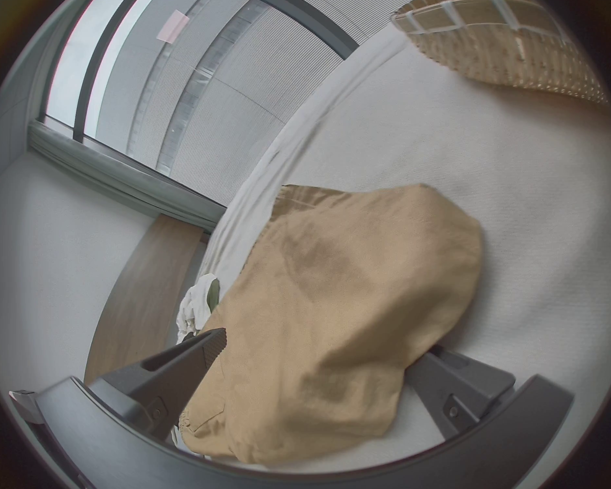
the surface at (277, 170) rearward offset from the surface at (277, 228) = 0.16 meters
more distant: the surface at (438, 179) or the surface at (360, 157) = The surface at (360, 157)
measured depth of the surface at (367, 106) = 0.18 meters
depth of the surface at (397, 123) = 0.13 meters
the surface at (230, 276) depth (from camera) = 0.36 meters
